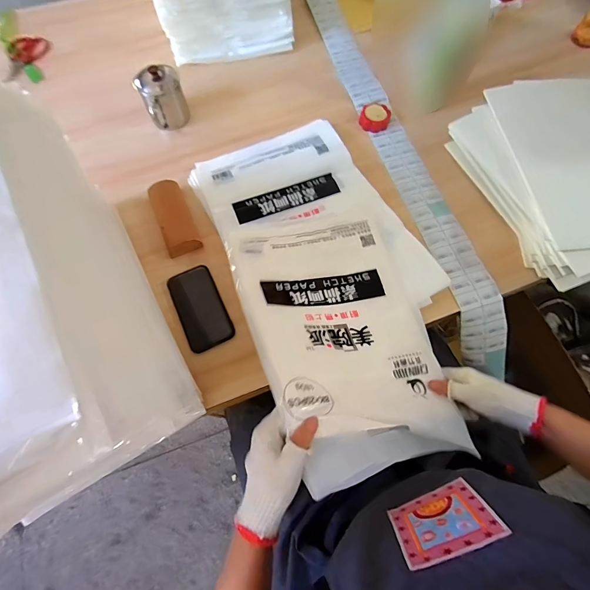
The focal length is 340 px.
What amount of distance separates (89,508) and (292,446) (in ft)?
3.955

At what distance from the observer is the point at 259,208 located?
0.640 m

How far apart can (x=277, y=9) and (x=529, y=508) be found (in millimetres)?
992

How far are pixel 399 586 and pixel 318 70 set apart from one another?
950 mm

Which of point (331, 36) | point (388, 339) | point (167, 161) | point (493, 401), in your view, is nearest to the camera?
point (493, 401)

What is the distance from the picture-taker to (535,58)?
93.7cm

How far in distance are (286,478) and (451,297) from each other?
41.5 cm

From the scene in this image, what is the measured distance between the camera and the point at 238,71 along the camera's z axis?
33.45 inches

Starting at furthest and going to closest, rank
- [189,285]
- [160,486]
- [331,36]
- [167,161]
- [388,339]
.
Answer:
[160,486]
[331,36]
[167,161]
[189,285]
[388,339]

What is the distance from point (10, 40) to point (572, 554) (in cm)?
139.0

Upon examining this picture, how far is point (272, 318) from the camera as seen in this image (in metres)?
0.479

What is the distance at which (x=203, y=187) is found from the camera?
0.647 m

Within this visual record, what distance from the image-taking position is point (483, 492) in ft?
0.986

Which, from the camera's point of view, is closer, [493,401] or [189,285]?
[493,401]

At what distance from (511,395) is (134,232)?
675mm

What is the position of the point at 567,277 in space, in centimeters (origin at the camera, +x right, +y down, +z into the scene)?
(44.0, -2.8, 55.0)

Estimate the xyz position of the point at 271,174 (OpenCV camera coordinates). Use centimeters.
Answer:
(-4.5, -23.5, 66.3)

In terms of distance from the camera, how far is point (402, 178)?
683 millimetres

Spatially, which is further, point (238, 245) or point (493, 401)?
point (238, 245)

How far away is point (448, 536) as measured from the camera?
0.271 metres

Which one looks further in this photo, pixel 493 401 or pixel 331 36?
pixel 331 36

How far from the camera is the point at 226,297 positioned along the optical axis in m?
0.601

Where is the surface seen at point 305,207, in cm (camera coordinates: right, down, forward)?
(1.9, -16.5, 64.3)
